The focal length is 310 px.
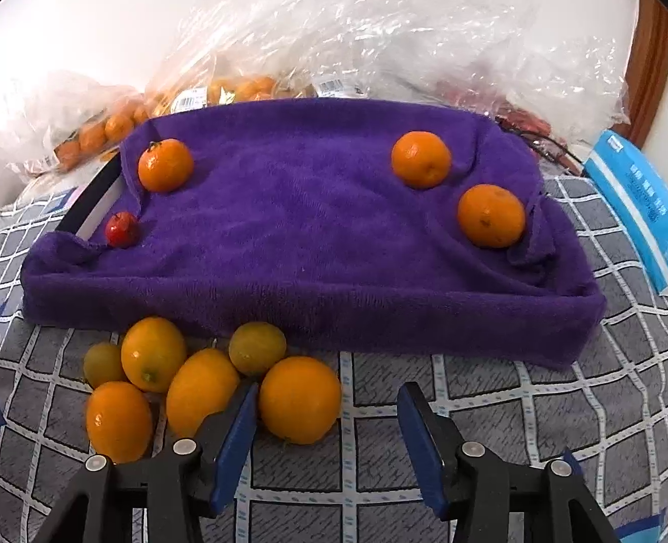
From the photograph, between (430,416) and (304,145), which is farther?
(304,145)

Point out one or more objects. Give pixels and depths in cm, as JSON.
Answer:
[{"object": "purple towel", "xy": [302, 246], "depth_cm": 17.1}, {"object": "small red fruit", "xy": [122, 229], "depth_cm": 16.7}, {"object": "checked cloth", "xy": [374, 521], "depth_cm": 8.9}]

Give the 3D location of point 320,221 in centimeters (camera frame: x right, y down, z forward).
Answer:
(-0.8, -2.9, 18.1)

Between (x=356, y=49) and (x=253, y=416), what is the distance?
0.298 meters

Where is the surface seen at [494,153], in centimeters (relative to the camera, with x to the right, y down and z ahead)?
(12.7, -9.7, 21.4)

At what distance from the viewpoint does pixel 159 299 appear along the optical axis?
119 millimetres

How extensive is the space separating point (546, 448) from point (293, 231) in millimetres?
174

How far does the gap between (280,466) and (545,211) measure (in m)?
0.195

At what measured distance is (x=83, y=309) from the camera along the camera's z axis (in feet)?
0.421

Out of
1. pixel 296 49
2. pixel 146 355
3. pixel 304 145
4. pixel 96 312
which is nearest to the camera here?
pixel 146 355

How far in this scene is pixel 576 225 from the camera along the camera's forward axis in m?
0.197

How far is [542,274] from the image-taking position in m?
0.149

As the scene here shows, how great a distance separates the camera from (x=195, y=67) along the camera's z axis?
0.918 feet

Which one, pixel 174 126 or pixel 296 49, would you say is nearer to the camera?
pixel 174 126

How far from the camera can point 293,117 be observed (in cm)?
24.7

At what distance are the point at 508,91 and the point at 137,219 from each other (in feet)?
1.325

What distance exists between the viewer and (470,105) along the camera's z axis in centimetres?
25.3

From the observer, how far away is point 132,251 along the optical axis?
0.173 m
